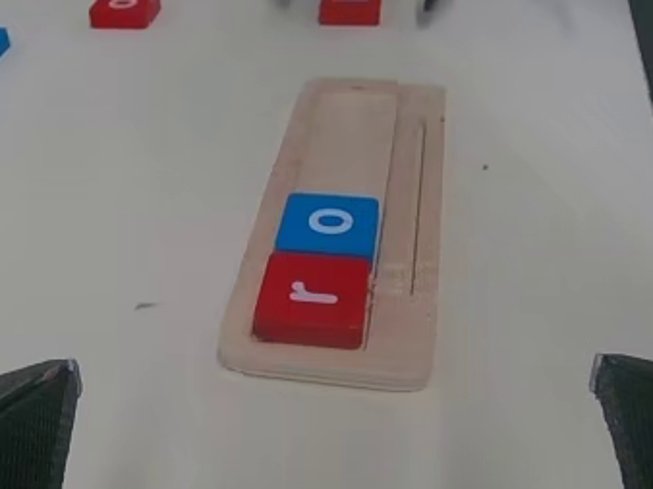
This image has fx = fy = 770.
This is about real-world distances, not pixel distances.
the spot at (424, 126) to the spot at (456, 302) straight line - 4.5 inches
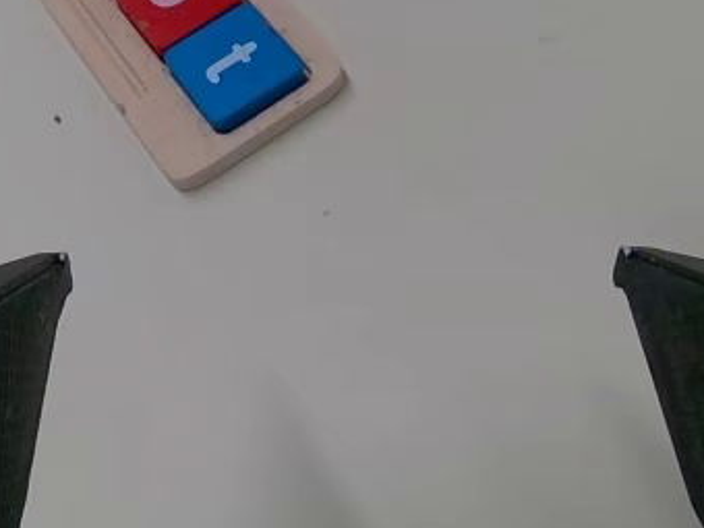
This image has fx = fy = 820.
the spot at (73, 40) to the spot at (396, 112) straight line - 4.5 inches
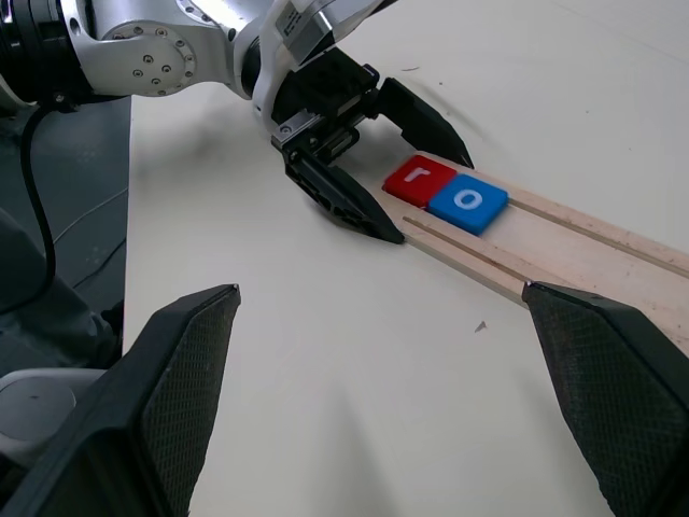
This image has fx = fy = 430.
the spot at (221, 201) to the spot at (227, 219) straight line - 0.7 inches
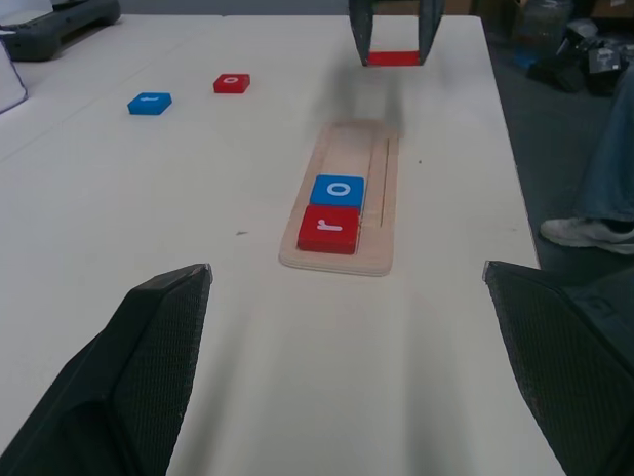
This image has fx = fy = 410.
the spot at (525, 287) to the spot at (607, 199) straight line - 51.5 inches
